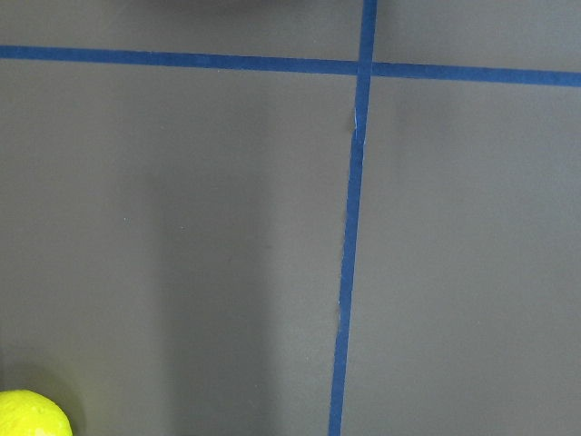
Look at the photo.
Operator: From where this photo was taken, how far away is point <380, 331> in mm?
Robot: 337 mm.
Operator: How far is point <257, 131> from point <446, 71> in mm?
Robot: 148 mm.
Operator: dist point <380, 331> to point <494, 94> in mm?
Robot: 201 mm.
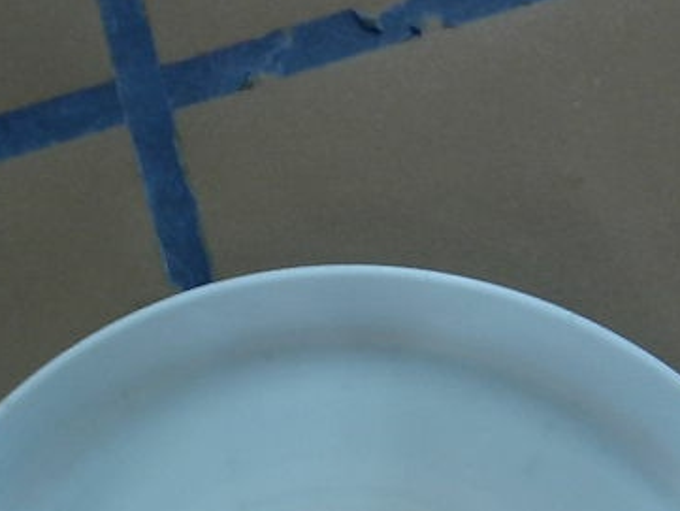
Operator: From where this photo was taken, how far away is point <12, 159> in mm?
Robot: 183 mm.
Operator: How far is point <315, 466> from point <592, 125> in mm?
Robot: 87 mm.
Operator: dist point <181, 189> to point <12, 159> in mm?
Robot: 37 mm.
